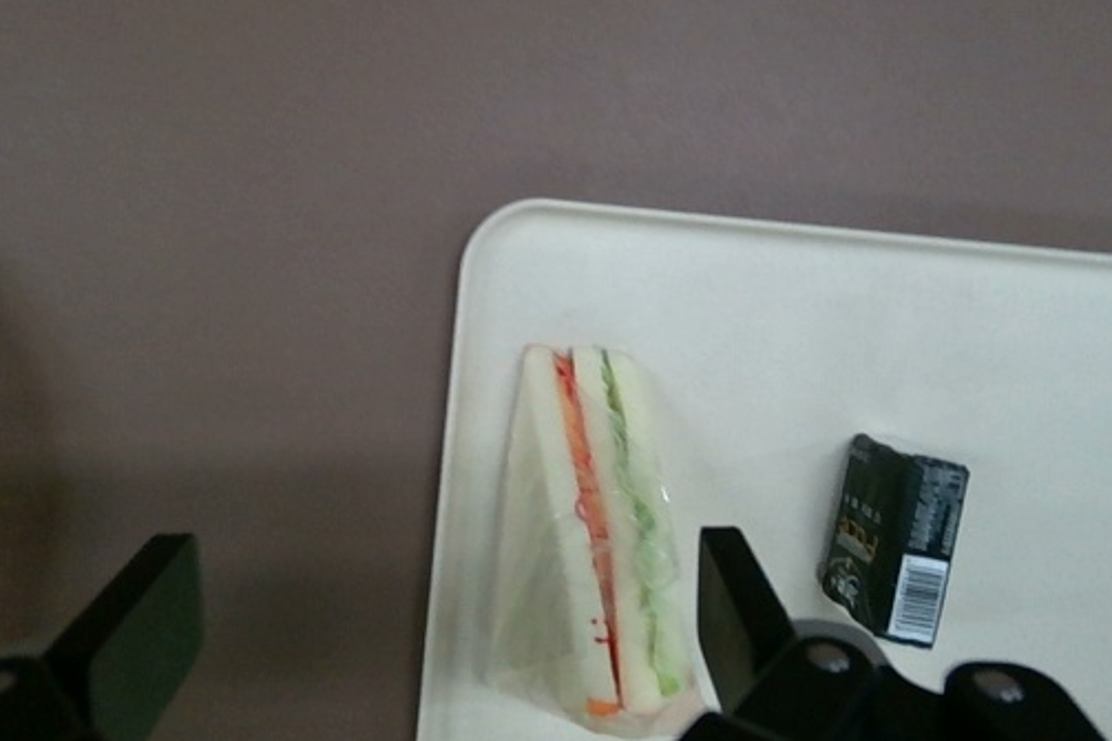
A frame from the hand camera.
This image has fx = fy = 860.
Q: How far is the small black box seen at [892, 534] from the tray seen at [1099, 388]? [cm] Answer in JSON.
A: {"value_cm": 14.0}
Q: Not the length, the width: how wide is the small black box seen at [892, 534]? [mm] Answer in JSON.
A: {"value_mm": 50}
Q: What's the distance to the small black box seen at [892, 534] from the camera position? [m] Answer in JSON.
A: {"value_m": 0.337}
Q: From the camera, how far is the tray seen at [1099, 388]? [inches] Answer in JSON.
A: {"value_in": 15.5}
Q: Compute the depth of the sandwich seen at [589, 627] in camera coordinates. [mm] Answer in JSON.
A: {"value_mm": 278}
